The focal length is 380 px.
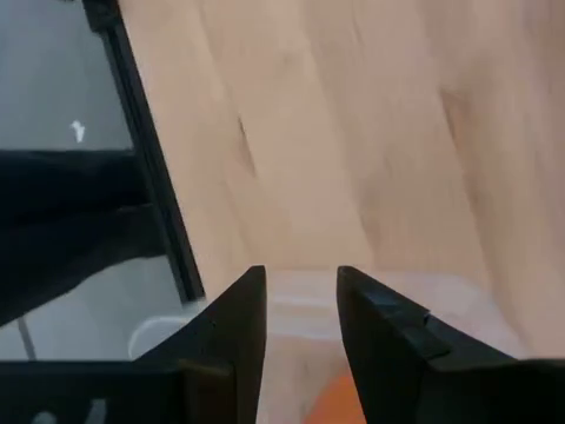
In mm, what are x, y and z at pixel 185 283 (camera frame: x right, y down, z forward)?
(-57, 41, 220)

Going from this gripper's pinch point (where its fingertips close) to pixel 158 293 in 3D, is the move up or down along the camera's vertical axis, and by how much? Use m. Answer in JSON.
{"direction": "down", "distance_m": 0.274}

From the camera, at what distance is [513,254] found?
0.498ft

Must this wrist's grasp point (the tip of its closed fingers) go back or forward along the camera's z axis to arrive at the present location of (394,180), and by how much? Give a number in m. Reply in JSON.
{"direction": "forward", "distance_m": 0.056}

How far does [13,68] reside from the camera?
152.8 cm

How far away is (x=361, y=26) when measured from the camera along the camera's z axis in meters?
0.162

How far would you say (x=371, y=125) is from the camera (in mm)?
166

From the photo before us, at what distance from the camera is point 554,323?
15.0cm

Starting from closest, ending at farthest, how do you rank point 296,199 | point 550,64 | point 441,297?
point 550,64
point 441,297
point 296,199

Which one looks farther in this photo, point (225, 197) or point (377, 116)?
point (225, 197)

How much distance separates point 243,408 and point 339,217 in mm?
121

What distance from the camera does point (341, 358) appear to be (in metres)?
0.186

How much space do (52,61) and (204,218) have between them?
158.8cm

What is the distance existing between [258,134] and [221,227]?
5.3cm

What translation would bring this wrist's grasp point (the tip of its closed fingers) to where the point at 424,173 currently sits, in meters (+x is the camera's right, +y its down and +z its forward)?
(0.052, -0.035, 0.051)

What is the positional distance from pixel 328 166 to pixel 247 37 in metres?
0.074

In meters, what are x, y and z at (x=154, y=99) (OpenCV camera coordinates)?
(-0.071, -0.062, 0.209)

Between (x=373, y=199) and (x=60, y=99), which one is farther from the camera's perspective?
(x=60, y=99)

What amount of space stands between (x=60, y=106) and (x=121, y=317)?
84.7 centimetres

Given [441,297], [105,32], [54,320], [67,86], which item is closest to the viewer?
[441,297]

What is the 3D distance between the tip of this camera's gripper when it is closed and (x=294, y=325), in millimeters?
93

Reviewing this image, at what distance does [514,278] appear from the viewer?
15.3cm

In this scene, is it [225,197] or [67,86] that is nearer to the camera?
[225,197]

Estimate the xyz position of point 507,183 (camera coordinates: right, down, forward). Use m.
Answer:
(0.087, -0.011, 0.149)

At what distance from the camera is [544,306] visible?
0.493 ft

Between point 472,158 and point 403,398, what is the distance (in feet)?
0.375

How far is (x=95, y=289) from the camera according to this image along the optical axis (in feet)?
4.880
